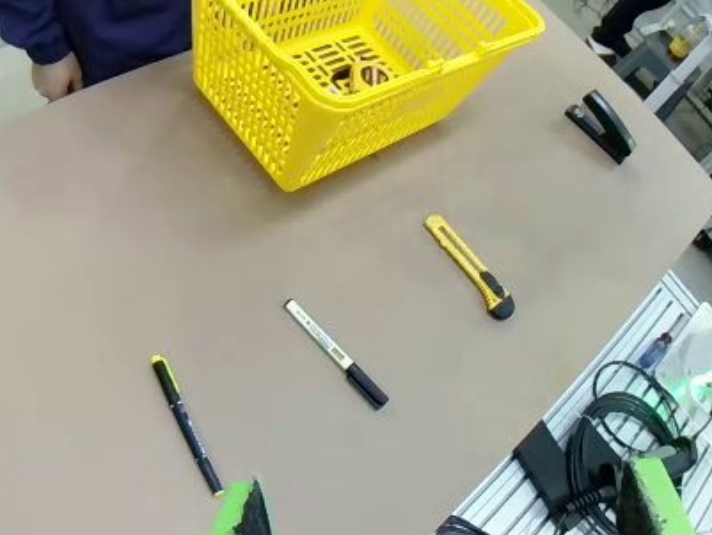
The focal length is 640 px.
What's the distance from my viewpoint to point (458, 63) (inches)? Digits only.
24.0
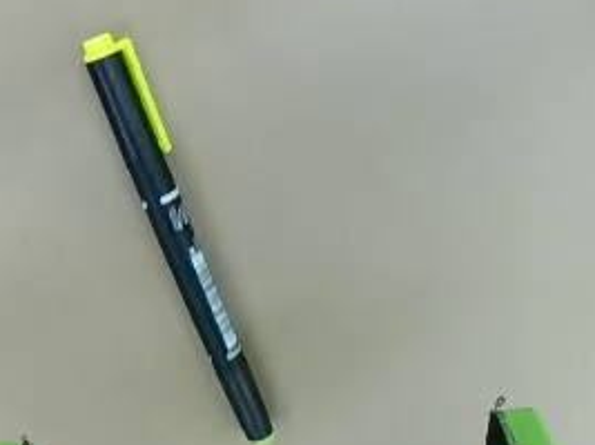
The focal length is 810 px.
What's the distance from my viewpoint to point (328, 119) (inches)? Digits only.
9.0
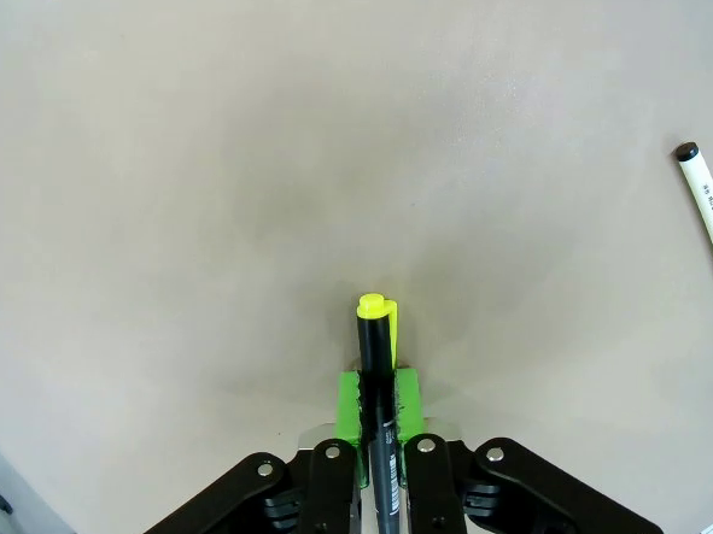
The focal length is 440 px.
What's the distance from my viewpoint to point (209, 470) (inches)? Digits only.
7.1
